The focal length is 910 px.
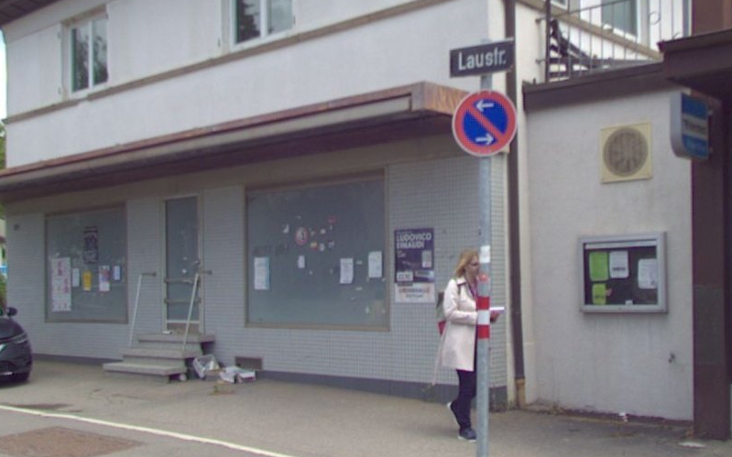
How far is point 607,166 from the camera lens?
9846 millimetres

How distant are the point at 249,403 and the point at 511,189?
151 inches

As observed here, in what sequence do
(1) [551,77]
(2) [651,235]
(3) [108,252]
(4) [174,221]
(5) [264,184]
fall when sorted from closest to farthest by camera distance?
(2) [651,235]
(1) [551,77]
(5) [264,184]
(4) [174,221]
(3) [108,252]

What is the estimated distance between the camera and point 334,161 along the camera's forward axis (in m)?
11.4

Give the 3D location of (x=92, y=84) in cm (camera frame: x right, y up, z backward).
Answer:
(-552, 281, -1859)

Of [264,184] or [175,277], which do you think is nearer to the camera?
[264,184]

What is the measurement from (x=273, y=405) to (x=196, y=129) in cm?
479

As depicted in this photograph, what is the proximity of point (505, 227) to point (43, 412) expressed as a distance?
18.7 feet

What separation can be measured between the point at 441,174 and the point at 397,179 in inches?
26.5

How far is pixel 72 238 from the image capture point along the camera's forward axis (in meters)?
15.7

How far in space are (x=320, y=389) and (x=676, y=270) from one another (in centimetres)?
450

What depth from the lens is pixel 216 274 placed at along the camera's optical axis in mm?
12975

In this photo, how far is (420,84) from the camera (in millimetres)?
10619

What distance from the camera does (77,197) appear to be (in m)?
15.5

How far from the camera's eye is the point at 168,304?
1377 centimetres

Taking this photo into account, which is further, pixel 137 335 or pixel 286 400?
pixel 137 335

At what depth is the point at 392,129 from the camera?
32.6 ft

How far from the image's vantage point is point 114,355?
1469 cm

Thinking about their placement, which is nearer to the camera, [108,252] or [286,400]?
[286,400]

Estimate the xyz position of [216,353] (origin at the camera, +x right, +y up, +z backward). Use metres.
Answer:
(-2.13, -1.74, -12.93)

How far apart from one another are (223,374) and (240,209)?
2.21 meters

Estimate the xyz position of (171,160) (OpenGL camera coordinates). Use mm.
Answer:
(-2565, 865, -12092)

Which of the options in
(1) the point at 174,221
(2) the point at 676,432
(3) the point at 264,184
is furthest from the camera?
(1) the point at 174,221
